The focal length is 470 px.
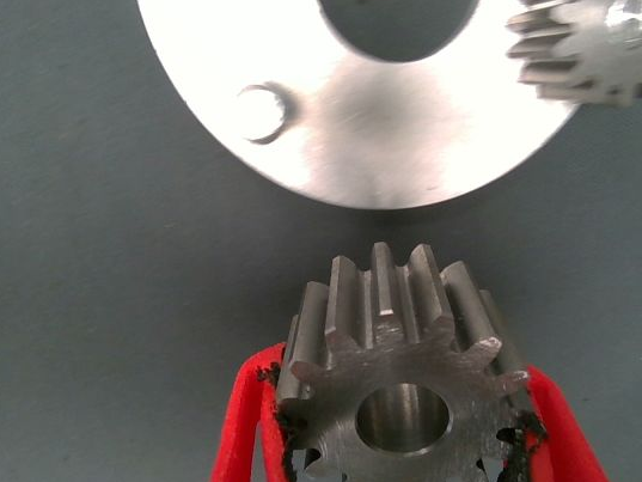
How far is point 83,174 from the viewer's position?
0.483ft

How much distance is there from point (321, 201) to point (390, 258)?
0.232 ft

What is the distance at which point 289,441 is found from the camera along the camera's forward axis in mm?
75

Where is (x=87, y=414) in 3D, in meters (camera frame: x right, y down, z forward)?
(-0.088, 0.066, 0.178)

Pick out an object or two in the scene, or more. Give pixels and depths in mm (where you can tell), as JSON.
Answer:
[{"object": "bare peg", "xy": [262, 111], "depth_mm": 138}, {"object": "silver ring plate", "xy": [371, 129]}, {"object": "smaller gear", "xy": [399, 380], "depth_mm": 73}]

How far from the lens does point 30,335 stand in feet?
0.54

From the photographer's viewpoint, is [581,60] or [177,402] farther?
[177,402]

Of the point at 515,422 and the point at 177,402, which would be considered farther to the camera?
the point at 177,402

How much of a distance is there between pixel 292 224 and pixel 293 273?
18 mm

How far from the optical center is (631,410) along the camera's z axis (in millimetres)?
202

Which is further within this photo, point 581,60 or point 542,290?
point 542,290

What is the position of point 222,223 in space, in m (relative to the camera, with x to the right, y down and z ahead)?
(-0.032, -0.006, 0.155)

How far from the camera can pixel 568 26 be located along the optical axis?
114mm

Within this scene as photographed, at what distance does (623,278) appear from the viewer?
17.6 cm

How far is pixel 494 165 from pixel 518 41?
0.04 m

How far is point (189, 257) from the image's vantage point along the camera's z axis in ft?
0.52

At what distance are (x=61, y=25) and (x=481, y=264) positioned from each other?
151 mm

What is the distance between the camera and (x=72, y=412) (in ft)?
0.58
